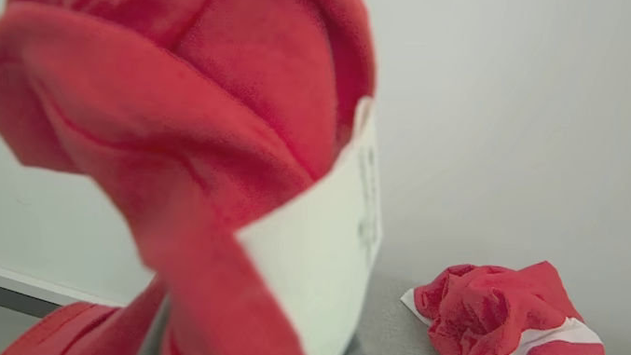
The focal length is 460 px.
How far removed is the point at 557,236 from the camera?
0.653 m

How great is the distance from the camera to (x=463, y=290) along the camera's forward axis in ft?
1.195

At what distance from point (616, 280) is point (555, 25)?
1.267 ft

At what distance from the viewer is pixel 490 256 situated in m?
0.663

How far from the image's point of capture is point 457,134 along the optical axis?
23.14 inches

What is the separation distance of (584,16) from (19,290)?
849 millimetres

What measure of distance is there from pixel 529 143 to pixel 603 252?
20.8cm

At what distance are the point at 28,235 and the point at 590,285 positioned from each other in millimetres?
824

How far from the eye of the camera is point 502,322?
0.335 m

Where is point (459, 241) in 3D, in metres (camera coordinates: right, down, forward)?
(0.197, 0.089, 0.653)

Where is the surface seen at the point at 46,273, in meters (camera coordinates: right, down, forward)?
(-0.417, 0.149, 0.653)

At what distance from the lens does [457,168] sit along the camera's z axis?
1.991 ft

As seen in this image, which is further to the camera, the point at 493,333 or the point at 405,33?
the point at 405,33

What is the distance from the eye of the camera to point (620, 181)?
2.041 ft

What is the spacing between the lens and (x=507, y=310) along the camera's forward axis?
1.094ft

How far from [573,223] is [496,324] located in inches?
14.62

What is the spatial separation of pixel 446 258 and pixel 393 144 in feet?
0.627

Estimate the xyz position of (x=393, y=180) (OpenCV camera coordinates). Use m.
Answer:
(0.100, 0.003, 0.610)

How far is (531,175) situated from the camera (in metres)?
0.615
